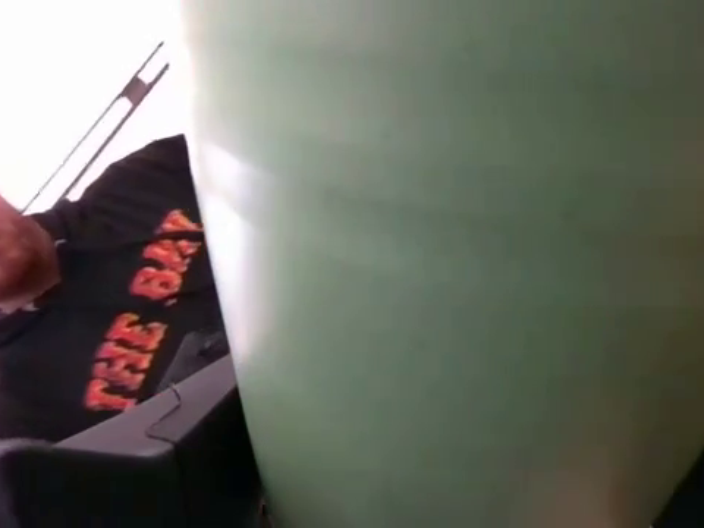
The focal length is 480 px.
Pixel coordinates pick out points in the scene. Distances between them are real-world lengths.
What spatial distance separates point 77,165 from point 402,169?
2574 mm

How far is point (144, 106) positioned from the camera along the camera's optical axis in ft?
7.974

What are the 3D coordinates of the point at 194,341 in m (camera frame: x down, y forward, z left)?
(0.085, 0.541, 0.173)

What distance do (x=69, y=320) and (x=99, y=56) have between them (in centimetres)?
210.6

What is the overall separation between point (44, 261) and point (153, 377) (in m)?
0.232

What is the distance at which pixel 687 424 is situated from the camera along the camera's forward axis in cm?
5.3

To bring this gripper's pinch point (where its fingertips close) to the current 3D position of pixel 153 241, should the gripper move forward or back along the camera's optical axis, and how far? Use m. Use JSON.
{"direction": "forward", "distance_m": 0.615}

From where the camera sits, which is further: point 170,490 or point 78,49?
point 78,49

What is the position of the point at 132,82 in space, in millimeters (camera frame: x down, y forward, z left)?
(-883, 2406, 1061)

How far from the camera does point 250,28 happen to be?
45 mm

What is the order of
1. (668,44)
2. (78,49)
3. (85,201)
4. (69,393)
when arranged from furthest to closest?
(78,49) → (85,201) → (69,393) → (668,44)

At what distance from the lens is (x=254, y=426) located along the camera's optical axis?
0.071 m

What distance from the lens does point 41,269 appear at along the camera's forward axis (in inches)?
27.74

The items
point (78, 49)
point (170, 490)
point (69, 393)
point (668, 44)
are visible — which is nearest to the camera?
point (668, 44)

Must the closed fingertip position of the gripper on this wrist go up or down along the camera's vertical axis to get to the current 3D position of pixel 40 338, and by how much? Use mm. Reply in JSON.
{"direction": "down", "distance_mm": 86}

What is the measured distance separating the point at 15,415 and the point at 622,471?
0.808m

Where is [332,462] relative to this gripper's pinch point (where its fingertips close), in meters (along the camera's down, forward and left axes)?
(0.006, -0.048, 0.023)

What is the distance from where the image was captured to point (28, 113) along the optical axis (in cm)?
217.9

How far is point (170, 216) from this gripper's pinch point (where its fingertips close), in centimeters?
69.3

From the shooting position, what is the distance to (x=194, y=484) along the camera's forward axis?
6.2 centimetres

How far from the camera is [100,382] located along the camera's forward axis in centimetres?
66.9

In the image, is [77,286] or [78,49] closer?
[77,286]

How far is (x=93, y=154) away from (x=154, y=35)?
0.706 m

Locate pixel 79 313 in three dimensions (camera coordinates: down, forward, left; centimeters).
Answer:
(7.0, 70.6, 38.5)

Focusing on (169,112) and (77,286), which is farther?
(169,112)

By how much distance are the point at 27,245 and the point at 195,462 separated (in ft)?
2.509

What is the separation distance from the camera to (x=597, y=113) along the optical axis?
0.037 meters
